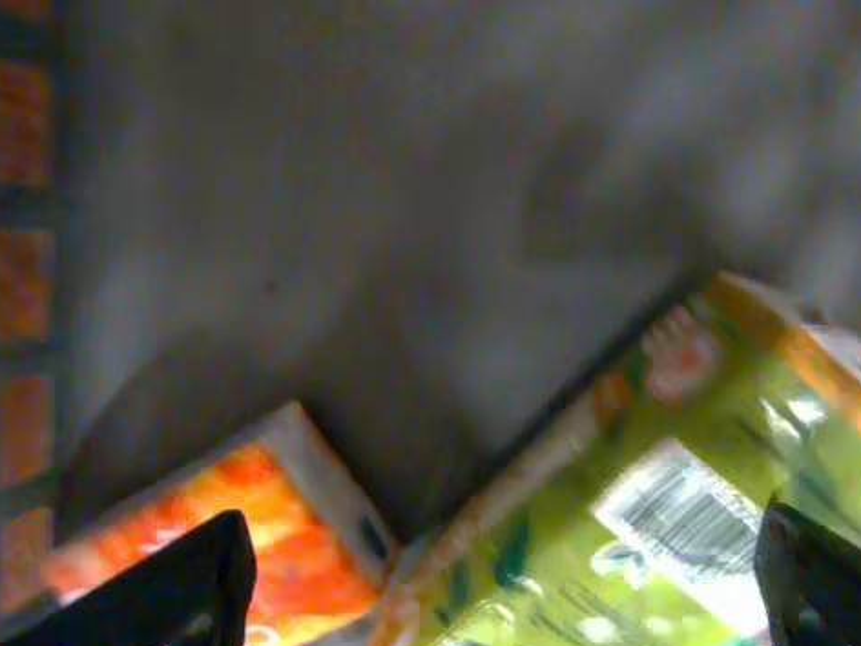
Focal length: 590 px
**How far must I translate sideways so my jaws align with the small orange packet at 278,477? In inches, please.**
It's 2.1 in left.

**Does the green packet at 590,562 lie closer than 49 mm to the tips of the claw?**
Yes.

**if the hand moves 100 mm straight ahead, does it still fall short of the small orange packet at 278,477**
No.

